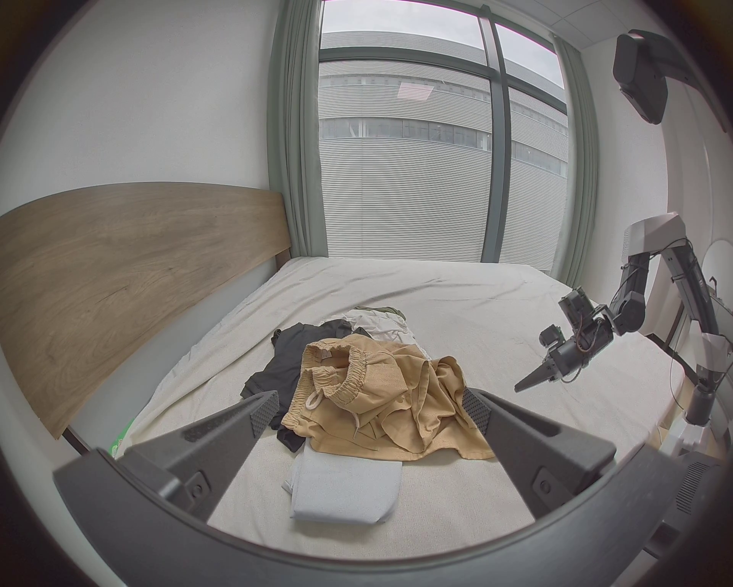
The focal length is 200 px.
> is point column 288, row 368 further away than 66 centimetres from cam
no
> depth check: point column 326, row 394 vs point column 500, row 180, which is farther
Depth comparison of point column 326, row 394 and point column 500, row 180: the farther is point column 500, row 180.
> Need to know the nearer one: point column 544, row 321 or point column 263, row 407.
Depth-wise, of point column 544, row 321 and point column 263, row 407, the nearer is point column 263, row 407.
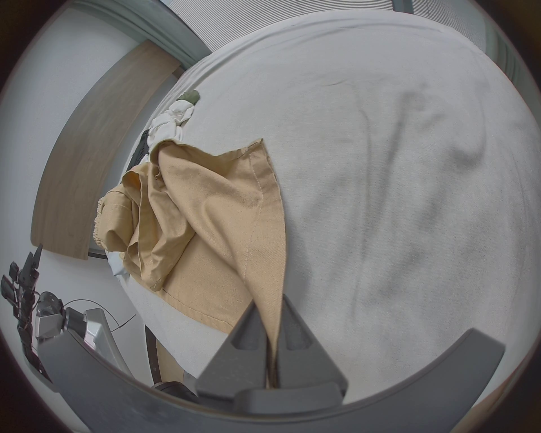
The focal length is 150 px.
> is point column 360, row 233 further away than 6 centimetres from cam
yes
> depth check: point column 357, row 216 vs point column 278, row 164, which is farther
Depth comparison of point column 357, row 216 and point column 278, row 164: the farther is point column 278, row 164.
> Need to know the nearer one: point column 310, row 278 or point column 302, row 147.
Depth-wise, of point column 310, row 278 and point column 302, row 147, the nearer is point column 310, row 278.
